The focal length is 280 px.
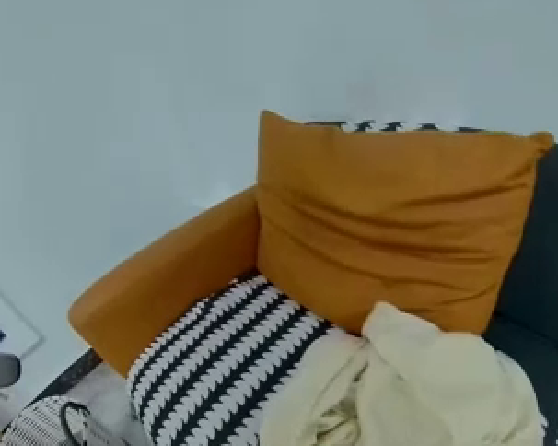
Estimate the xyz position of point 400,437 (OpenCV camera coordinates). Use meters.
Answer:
(0.116, 0.200, 0.195)

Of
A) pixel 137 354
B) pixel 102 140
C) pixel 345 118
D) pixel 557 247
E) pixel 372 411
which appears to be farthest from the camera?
pixel 102 140

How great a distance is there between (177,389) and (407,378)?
0.40m

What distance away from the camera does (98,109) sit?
3.237ft

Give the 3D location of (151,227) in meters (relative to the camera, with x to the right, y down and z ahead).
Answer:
(-0.523, 0.000, 1.152)

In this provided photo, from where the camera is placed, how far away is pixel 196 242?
1.964 ft

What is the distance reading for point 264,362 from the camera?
423mm

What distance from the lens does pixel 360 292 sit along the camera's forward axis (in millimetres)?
401

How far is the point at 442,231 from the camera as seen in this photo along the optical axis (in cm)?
31.8

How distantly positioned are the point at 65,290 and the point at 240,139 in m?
0.86

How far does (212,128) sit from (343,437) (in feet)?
3.50

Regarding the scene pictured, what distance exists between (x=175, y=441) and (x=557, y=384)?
614mm

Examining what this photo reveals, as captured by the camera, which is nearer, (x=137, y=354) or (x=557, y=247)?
(x=557, y=247)

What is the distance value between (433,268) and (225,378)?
0.37 m

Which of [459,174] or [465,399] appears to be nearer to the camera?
[465,399]

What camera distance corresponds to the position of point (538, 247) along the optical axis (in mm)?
321

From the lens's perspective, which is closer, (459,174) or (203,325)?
(459,174)

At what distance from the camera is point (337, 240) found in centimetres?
43.5

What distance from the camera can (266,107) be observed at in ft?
2.68

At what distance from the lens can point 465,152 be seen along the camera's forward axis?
0.31 metres

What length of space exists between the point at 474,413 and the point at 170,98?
4.366ft

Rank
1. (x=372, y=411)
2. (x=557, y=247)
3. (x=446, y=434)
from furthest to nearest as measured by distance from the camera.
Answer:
(x=557, y=247), (x=372, y=411), (x=446, y=434)

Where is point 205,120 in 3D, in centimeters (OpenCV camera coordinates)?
(-27.5, -38.9, 108.6)
